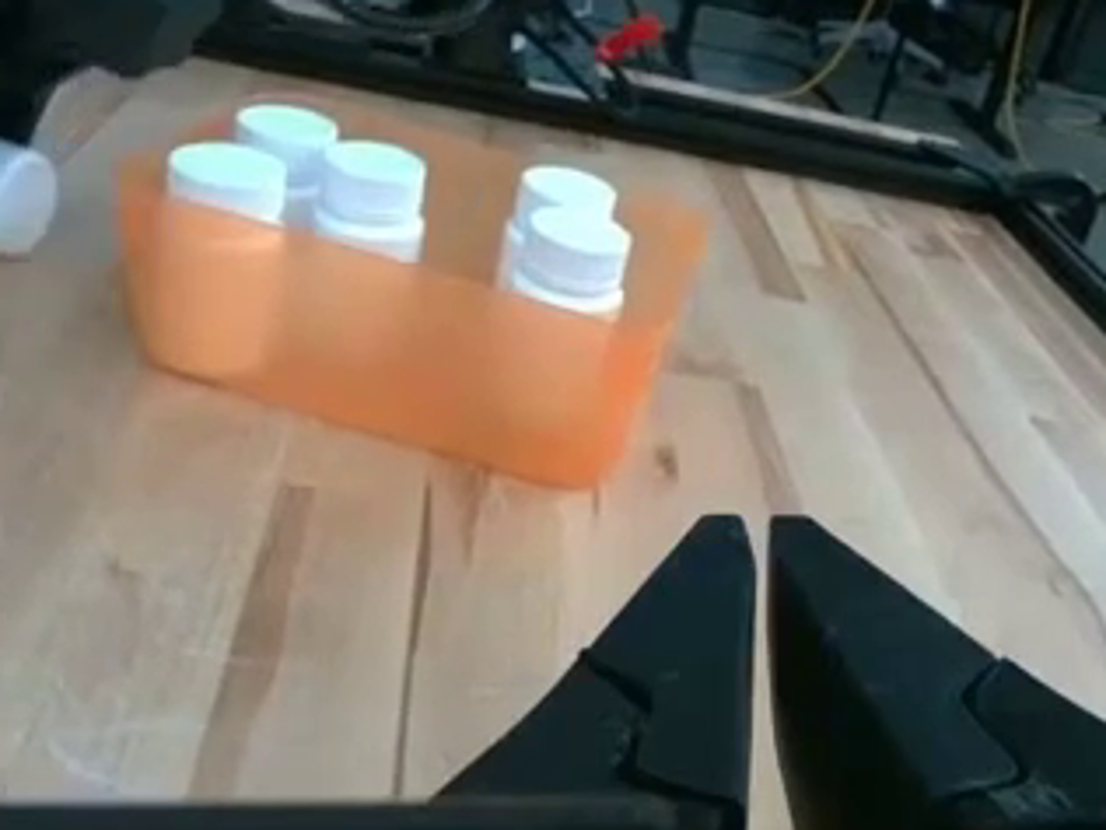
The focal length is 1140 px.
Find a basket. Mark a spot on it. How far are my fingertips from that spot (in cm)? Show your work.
Where the fingertips would meet: at (778, 575), depth ≈ 10.9 cm
Basket: at (400, 334), depth ≈ 35.9 cm
Ahead = object depth - fingertip depth = 35.9 - 10.9 = 25.0 cm
Right of the fingertips ≈ -9.5 cm
Down from the fingertips ≈ -3.3 cm
Distance = √(ahead² + right² + down²) = √(25.0² + (-9.5)² + (-3.3)²) = 26.9 cm
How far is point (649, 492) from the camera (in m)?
0.39
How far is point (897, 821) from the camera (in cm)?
6.8
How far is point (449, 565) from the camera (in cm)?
33.5
